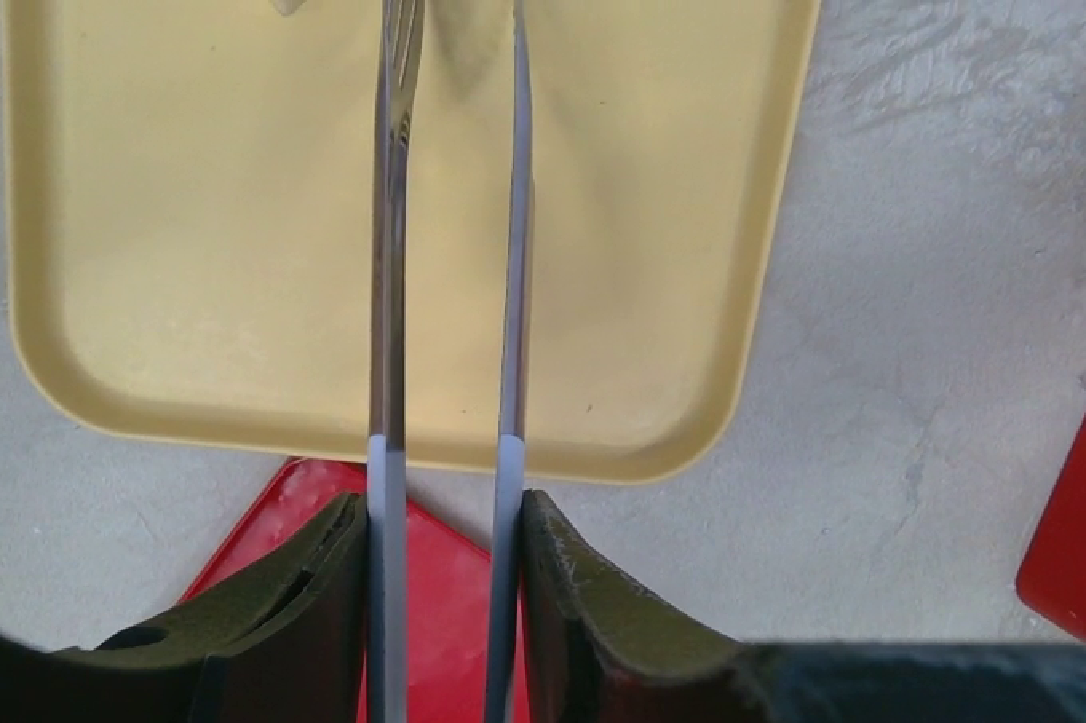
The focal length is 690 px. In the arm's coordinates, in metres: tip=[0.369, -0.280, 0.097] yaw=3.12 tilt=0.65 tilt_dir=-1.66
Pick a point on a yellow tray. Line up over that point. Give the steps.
Yellow tray: at (192, 104)
Going straight down, the gripper lands at: (444, 423)
Gap right in the image ≈ -0.073 m
Gap up in the image ≈ 0.096 m
Image right, in the arm's axes = (cos(yaw), sin(yaw)) = (cos(3.12), sin(3.12)) = (-1.000, 0.022)
Image up, in the arm's axes = (-sin(yaw), cos(yaw)) = (-0.022, -1.000)
Move = gap right × image right + gap up × image up = -0.073 × (-1.000, 0.022) + 0.096 × (-0.022, -1.000) = (0.071, -0.098) m
Goal = tip + move = (0.369, -0.280) + (0.071, -0.098) = (0.440, -0.378) m
Distance to move = √(0.071² + (-0.098)²) = 0.121 m
Lined up already (within 0.02 m)? 0.121 ≥ 0.02, so no
